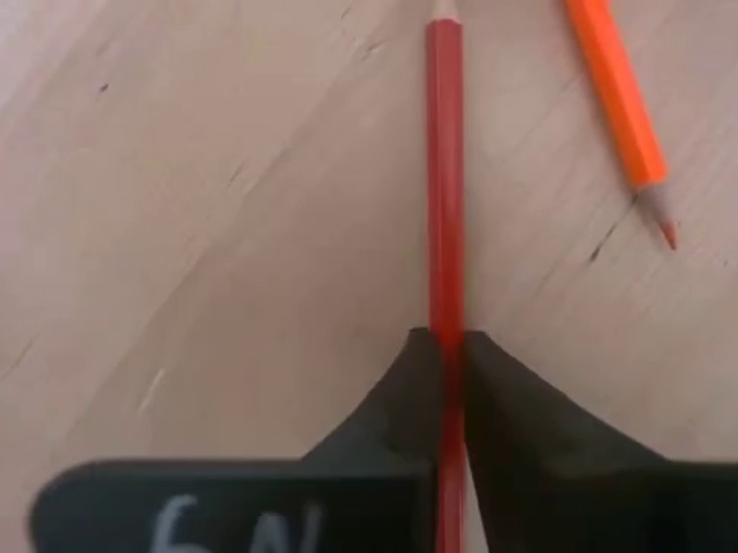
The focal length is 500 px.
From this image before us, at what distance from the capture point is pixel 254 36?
88mm

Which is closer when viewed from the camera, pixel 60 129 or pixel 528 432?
pixel 528 432

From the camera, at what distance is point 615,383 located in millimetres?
96

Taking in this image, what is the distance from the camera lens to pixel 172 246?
0.310 feet

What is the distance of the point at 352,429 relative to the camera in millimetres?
61

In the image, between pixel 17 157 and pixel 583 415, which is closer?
pixel 583 415

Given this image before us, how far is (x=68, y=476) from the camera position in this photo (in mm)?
36

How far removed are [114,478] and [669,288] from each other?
9.6cm

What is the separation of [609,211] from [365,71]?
0.05 metres

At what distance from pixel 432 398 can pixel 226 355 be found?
0.150 ft

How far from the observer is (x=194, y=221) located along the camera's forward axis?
94 millimetres

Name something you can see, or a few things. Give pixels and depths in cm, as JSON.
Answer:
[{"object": "red pencil", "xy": [443, 185], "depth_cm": 9.0}]

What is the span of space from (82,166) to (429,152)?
0.06 m

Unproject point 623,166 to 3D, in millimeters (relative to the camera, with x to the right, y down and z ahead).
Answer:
(47, -20, 90)

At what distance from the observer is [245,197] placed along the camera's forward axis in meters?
0.09

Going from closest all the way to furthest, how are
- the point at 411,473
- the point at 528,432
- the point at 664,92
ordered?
1. the point at 411,473
2. the point at 528,432
3. the point at 664,92

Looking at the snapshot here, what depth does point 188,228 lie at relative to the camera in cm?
9.4

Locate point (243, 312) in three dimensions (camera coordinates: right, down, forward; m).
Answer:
(-0.024, 0.007, 0.096)
